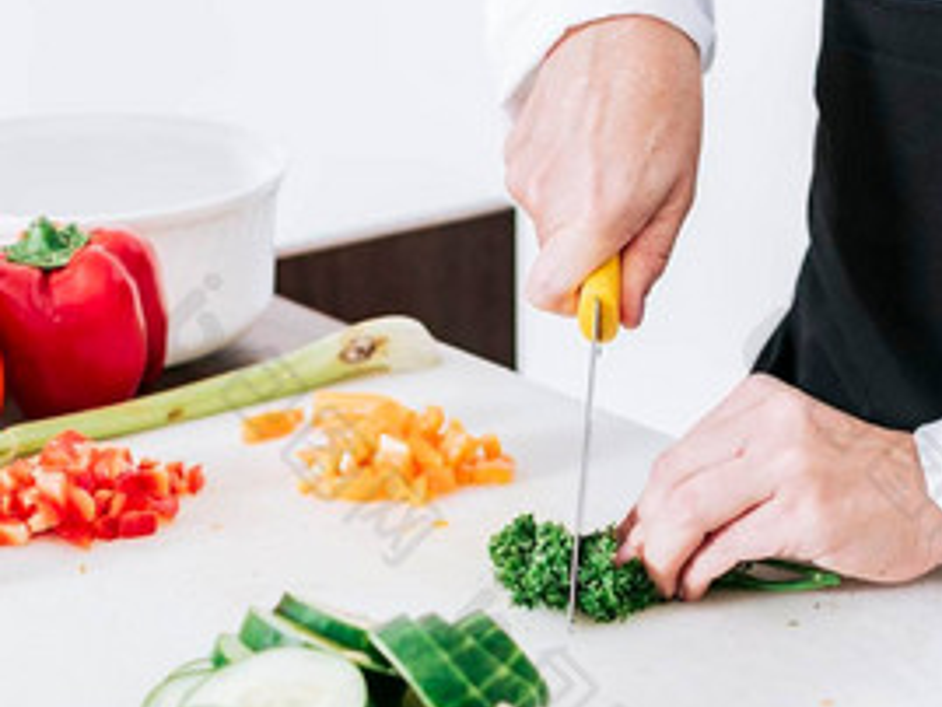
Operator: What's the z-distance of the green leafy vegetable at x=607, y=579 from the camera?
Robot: About 106.4 centimetres.
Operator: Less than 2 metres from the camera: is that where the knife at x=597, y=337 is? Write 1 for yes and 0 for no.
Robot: 1
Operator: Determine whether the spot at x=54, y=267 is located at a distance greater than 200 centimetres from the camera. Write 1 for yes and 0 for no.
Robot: 0
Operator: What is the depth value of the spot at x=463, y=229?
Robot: About 152.2 centimetres.
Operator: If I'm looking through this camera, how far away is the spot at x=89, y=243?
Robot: About 124.1 centimetres.
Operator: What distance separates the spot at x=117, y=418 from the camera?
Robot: About 121.8 centimetres.
